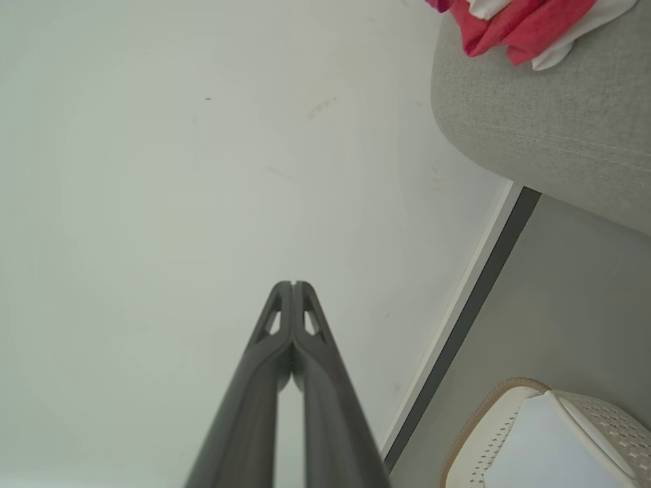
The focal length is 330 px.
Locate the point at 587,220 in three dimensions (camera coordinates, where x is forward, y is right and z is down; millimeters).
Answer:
(544, 406, -36)

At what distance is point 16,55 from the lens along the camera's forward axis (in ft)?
1.373

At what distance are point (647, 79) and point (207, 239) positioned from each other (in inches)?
21.46

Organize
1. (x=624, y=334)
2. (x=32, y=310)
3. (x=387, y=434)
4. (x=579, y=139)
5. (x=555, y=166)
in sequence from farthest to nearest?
(x=387, y=434) > (x=32, y=310) > (x=624, y=334) > (x=555, y=166) > (x=579, y=139)

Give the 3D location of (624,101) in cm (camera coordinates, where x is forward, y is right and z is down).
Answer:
(18.0, 15.2, -7.3)

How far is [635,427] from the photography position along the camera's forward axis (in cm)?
39.2

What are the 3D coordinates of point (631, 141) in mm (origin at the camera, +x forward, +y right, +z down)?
(183, 158, -53)

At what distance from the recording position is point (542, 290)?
595 mm

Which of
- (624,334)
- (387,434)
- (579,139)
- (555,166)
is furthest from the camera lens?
(387,434)

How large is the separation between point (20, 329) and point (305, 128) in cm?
66.3

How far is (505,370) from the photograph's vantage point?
2.062 ft

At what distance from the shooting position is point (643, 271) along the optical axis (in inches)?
17.84

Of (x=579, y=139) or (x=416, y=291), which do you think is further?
(x=416, y=291)

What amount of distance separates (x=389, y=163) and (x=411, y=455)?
2.464ft

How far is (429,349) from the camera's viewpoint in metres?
0.744

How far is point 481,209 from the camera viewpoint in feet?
2.067

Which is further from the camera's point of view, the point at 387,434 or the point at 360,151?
the point at 387,434

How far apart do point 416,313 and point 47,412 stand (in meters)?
0.861

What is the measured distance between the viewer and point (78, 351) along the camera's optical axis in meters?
0.609

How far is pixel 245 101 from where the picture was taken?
1.628 feet

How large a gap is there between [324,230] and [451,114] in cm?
29.3

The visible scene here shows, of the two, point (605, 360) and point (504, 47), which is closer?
point (504, 47)

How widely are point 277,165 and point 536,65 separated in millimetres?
387
